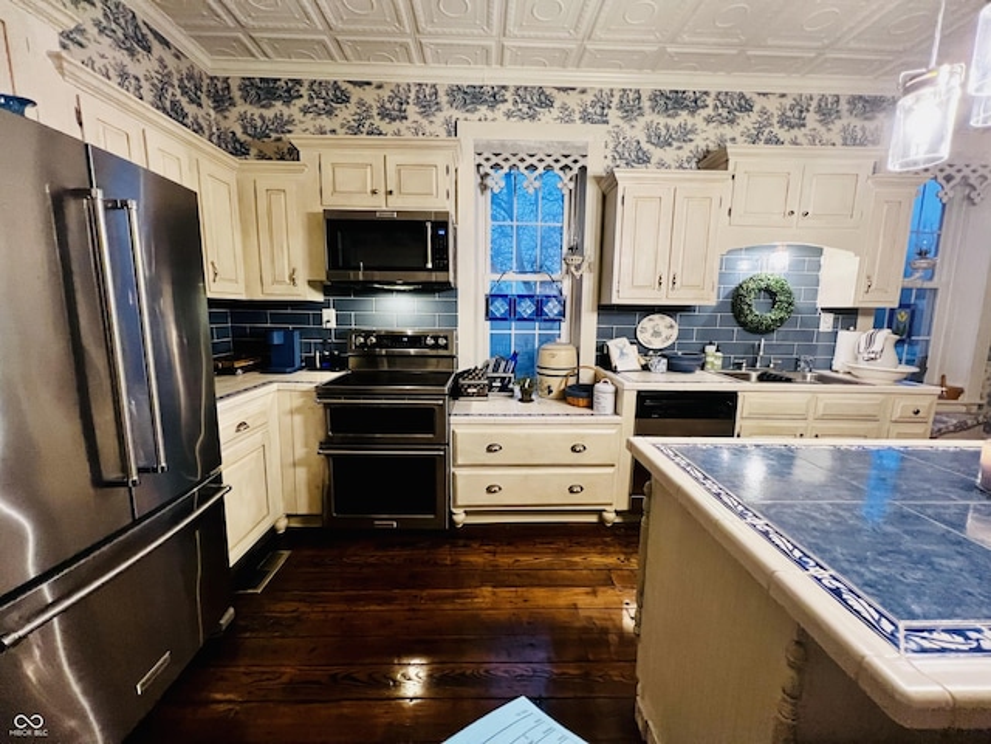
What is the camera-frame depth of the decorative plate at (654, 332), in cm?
297.1
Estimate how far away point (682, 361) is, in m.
2.830
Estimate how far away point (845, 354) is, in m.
2.855
